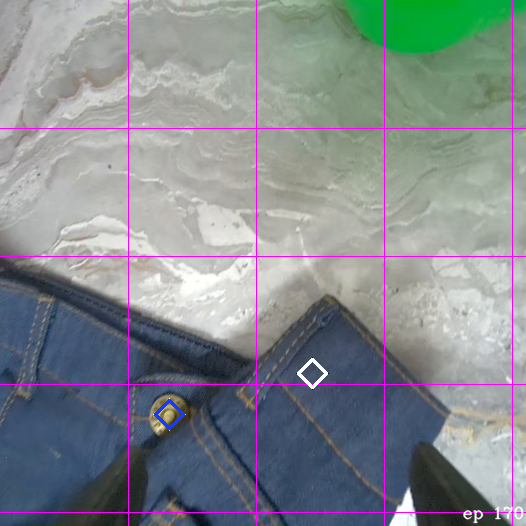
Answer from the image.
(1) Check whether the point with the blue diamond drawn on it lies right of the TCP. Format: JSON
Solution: {"estimate": false}
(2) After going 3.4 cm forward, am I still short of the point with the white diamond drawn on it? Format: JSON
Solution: {"estimate": true}
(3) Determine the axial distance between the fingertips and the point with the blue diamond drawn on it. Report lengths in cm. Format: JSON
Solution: {"estimate_cm": 6.3}
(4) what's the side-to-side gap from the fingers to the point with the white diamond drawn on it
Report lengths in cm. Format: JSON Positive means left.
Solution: {"left_cm": -1.7}
